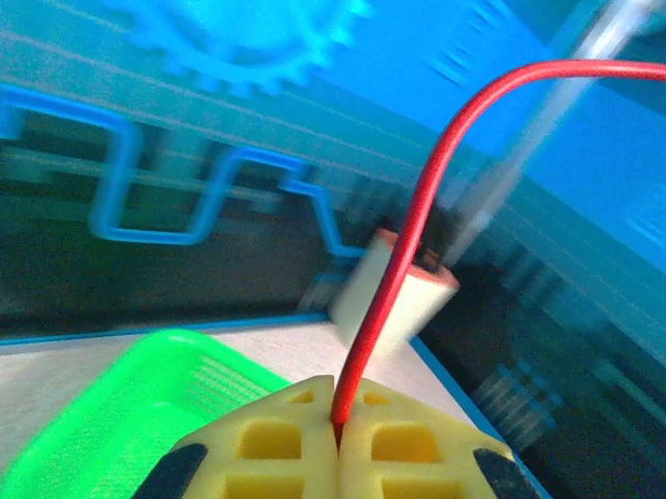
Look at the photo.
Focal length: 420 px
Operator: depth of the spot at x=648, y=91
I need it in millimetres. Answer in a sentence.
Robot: The spot at x=648, y=91 is at a depth of 669 mm.
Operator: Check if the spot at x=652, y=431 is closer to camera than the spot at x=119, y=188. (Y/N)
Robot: N
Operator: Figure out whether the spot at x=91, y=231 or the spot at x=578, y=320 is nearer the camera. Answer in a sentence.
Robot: Comparing the spot at x=578, y=320 and the spot at x=91, y=231, the smaller distance from the camera belongs to the spot at x=91, y=231.
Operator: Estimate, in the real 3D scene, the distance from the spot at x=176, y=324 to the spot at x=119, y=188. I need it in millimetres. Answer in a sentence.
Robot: Going straight from the spot at x=176, y=324 to the spot at x=119, y=188 covers 262 mm.
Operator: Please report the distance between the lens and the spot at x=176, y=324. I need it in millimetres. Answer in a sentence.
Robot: In camera coordinates, the spot at x=176, y=324 has a depth of 641 mm.
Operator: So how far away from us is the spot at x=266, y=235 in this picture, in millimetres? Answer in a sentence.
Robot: From the lens, the spot at x=266, y=235 is about 621 mm away.
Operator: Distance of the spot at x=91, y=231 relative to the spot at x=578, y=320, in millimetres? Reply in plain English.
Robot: Straight-line distance, the spot at x=578, y=320 to the spot at x=91, y=231: 760 mm.
